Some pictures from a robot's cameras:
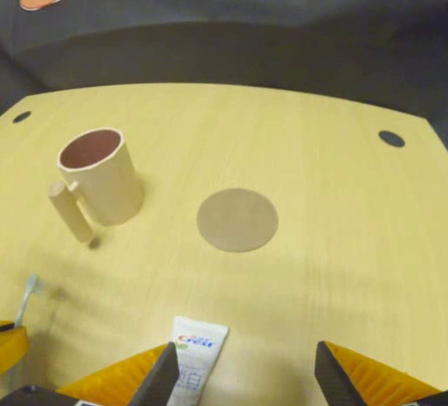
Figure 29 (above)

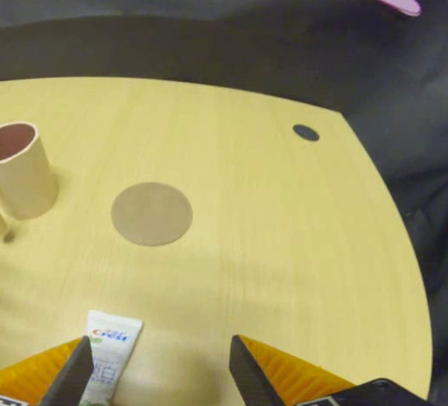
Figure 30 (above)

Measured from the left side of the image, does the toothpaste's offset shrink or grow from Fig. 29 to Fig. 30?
shrink

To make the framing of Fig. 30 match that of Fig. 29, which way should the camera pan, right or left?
left

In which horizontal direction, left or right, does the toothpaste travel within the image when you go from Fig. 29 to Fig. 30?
left

